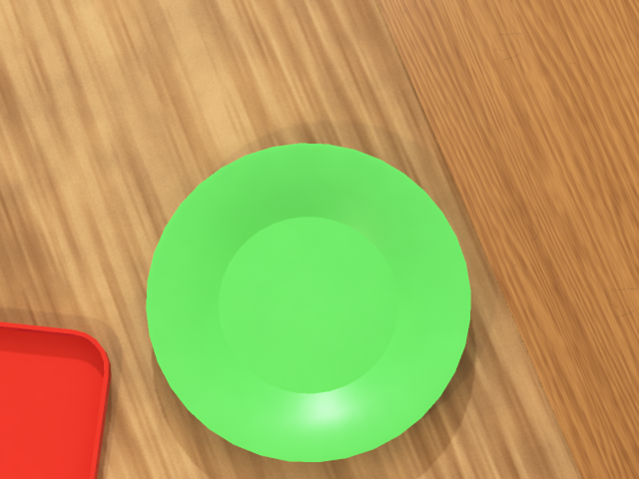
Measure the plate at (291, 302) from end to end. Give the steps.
Physical span ≈ 16.2 cm
Endpoints: (146, 302), (469, 302)
Span in pixels = 469 - 146 = 323 px
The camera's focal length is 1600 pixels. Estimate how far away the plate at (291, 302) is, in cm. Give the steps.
Distance from the camera = focal length · physical span / span in pixels = 1600 · 16.2 / 323 = 80.2 cm
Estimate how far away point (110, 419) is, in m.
0.804
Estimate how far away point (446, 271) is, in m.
0.808
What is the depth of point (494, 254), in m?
1.749
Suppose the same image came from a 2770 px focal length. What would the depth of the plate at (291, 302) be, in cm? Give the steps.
Distance from the camera = focal length · physical span / span in pixels = 2770 · 16.2 / 323 = 138.9 cm
